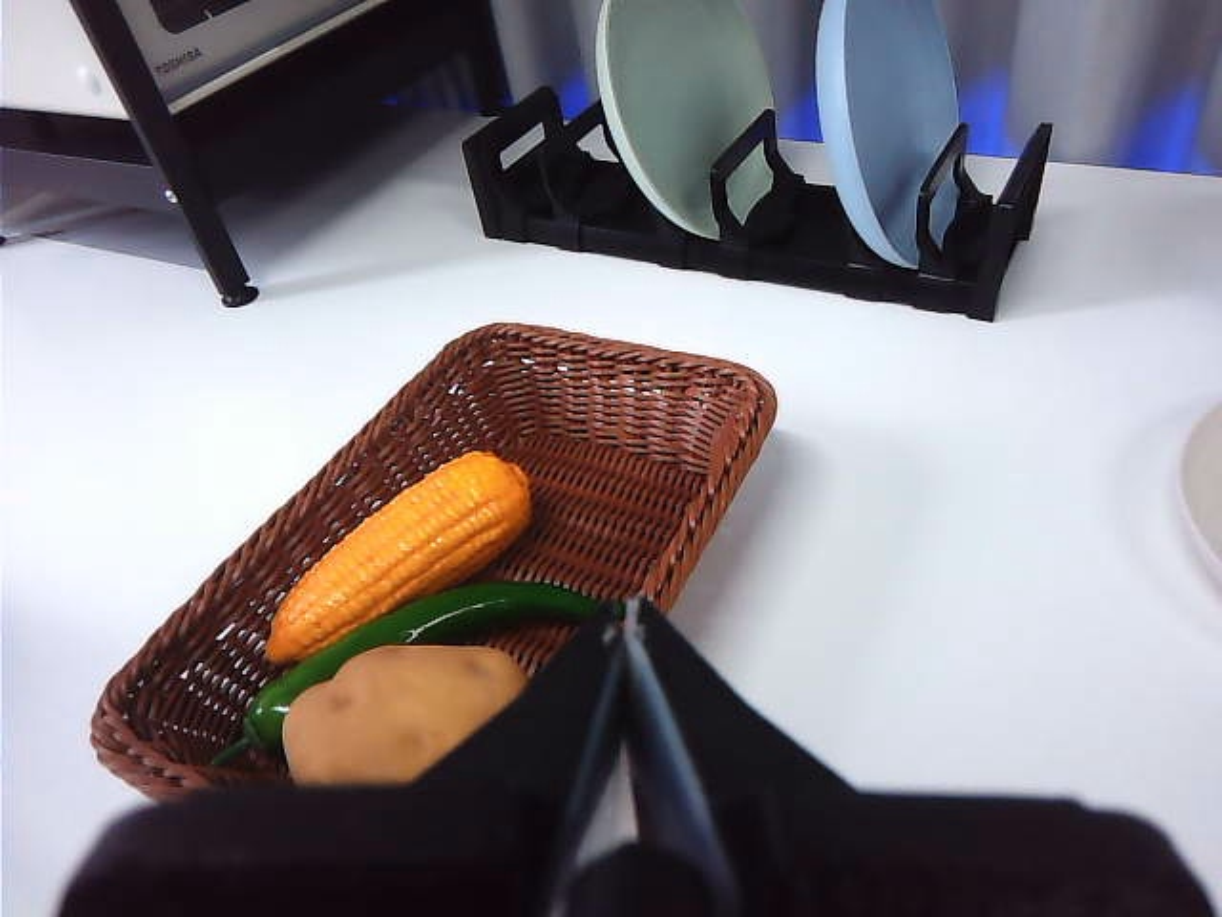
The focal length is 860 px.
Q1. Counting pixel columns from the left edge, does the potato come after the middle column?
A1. No

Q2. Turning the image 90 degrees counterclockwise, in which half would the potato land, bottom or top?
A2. Bottom

